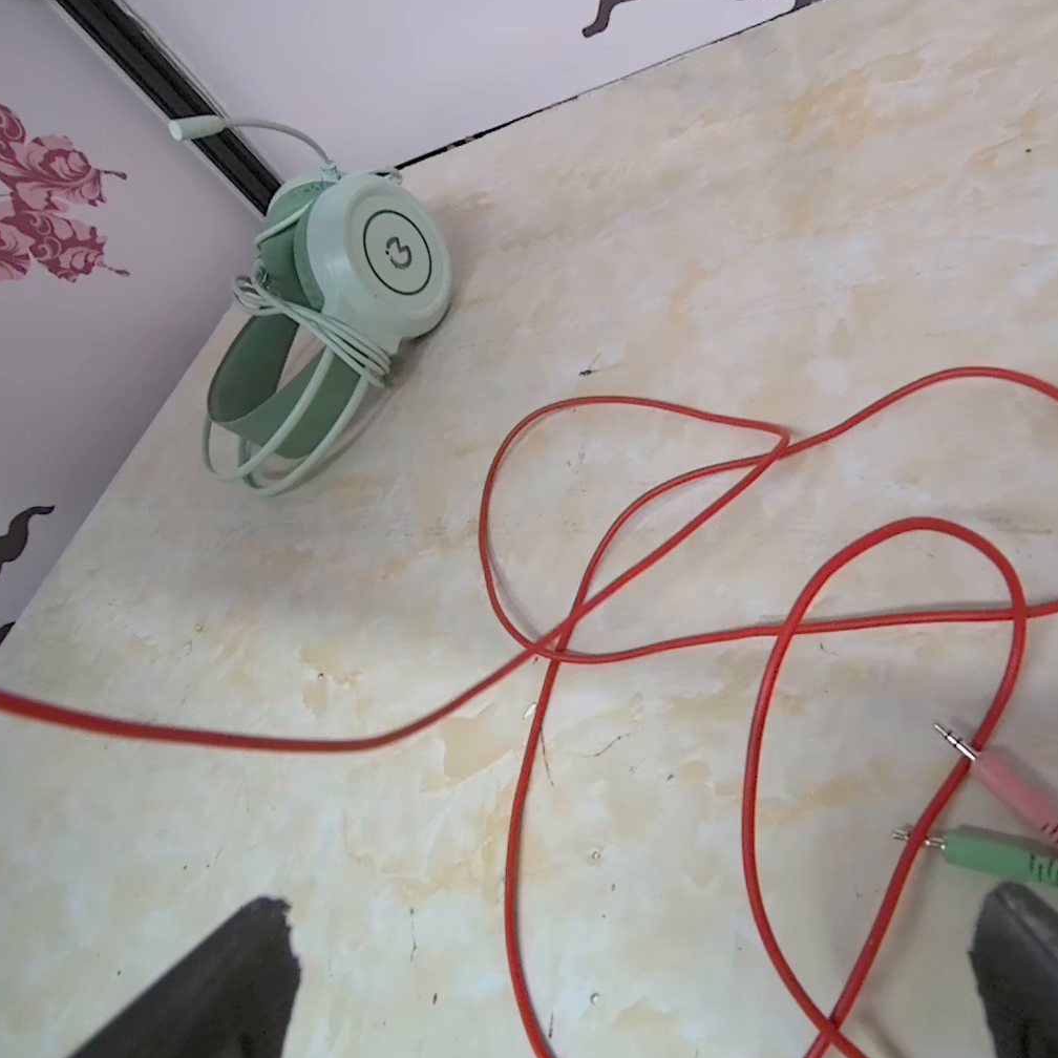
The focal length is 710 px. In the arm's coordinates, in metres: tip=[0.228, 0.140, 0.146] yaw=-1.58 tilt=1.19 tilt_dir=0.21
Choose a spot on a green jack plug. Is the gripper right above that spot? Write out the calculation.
Green jack plug: at (1006, 852)
Going straight down, the gripper lands at: (869, 1015)
Offset right in the image ≈ 0.045 m
Offset up in the image ≈ 0.030 m
Image right, in the arm's axes = (cos(yaw), sin(yaw)) = (cos(-1.58), sin(-1.58)) = (-0.009, -1.000)
Image up, in the arm's axes = (-sin(yaw), cos(yaw)) = (1.000, -0.009)
Move = offset right × image right + offset up × image up = 0.045 × (-0.009, -1.000) + 0.030 × (1.000, -0.009) = (0.030, -0.045) m
Target = tip + move = (0.228, 0.140) + (0.030, -0.045) = (0.258, 0.095) m
Distance to move = √(0.030² + (-0.045)²) = 0.054 m
Lined up (within 0.02 m)? 0.054 ≥ 0.02, so no
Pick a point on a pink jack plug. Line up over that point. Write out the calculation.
Pink jack plug: at (1016, 789)
Going straight down, the gripper lands at: (869, 1015)
Offset right in the image ≈ 0.052 m
Offset up in the image ≈ 0.045 m
Image right, in the arm's axes = (cos(yaw), sin(yaw)) = (cos(-1.58), sin(-1.58)) = (-0.009, -1.000)
Image up, in the arm's axes = (-sin(yaw), cos(yaw)) = (1.000, -0.009)
Move = offset right × image right + offset up × image up = 0.052 × (-0.009, -1.000) + 0.045 × (1.000, -0.009) = (0.045, -0.052) m
Target = tip + move = (0.228, 0.140) + (0.045, -0.052) = (0.273, 0.088) m
Distance to move = √(0.045² + (-0.052)²) = 0.069 m
Lined up to begin with (within 0.02 m)? 0.069 ≥ 0.02, so no
